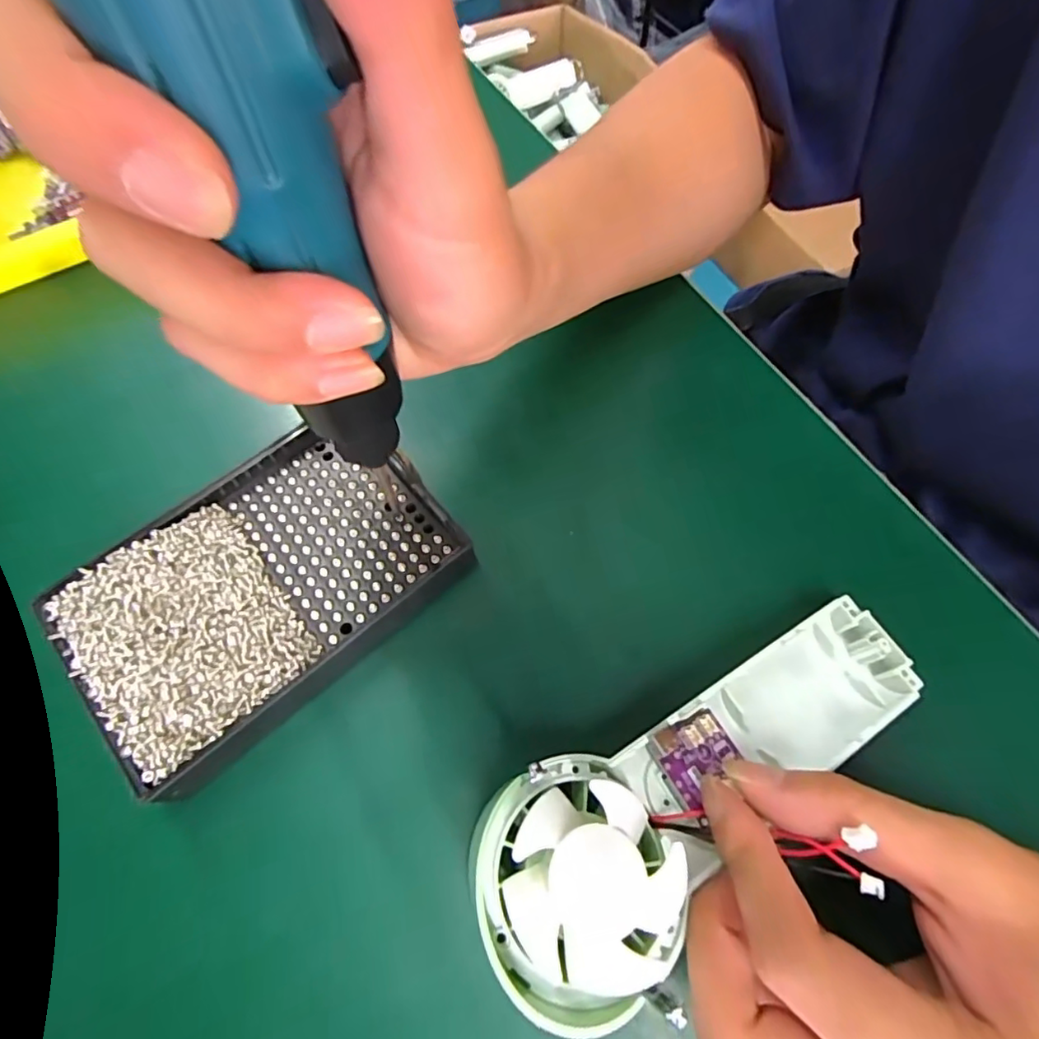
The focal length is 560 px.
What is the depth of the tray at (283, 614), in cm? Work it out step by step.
Opposite edges: (88, 712), (417, 475)
Physical span ≈ 15.5 cm
Apparent span = √((417 − 88)² + (712 − 475)²) = 405 px
Distance from the camera = focal length × physical span / apparent span = 560 × 15.5 / 405 = 21.4 cm
